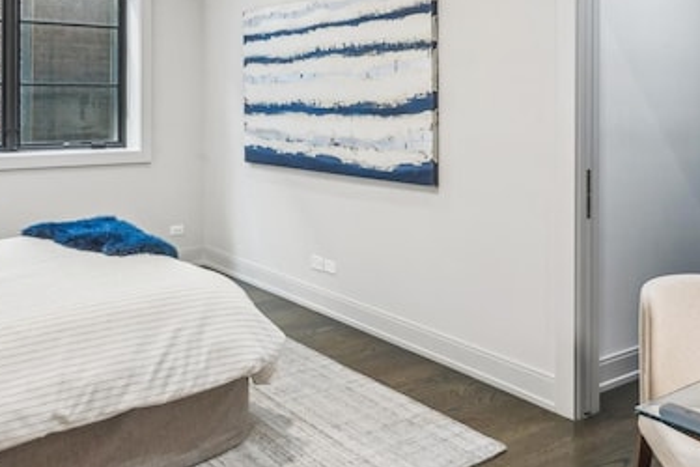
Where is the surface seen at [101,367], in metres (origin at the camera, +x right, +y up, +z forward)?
(-0.79, -0.42, 2.23)

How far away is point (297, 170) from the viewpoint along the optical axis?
4551 mm

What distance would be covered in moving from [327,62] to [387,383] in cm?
186

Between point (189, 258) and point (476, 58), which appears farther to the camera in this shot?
point (189, 258)

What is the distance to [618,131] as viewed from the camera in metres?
3.32

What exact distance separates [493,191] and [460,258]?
1.30ft

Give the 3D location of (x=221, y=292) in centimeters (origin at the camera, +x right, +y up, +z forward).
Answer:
(-48, -22, 263)

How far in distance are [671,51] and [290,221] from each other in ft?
7.76

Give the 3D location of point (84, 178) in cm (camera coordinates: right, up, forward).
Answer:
(-191, 39, 495)

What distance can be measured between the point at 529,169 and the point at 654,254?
0.88 metres

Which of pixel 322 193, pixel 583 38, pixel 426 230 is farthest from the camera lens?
pixel 322 193

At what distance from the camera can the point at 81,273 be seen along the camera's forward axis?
272 centimetres

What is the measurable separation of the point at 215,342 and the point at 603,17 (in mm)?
2144

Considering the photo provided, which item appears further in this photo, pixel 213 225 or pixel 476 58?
pixel 213 225

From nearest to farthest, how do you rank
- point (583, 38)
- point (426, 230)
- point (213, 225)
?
point (583, 38) → point (426, 230) → point (213, 225)

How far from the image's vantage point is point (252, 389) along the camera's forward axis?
3291 mm

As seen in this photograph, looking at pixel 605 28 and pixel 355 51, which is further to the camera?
pixel 355 51

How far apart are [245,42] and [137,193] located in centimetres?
139

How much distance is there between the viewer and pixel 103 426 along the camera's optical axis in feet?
7.63

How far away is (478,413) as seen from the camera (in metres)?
3.15

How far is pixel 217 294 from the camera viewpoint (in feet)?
8.56

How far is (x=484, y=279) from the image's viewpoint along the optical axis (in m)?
3.46

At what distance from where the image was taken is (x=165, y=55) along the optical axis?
205 inches
